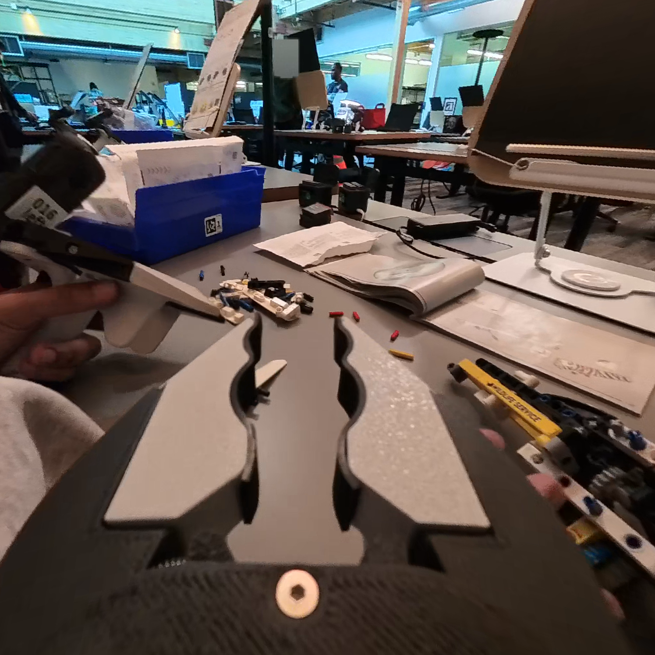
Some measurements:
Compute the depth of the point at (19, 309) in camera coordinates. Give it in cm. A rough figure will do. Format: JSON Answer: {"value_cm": 22}
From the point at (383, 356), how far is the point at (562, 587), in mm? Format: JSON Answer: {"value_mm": 65}
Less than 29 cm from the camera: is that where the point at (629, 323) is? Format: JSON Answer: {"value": false}
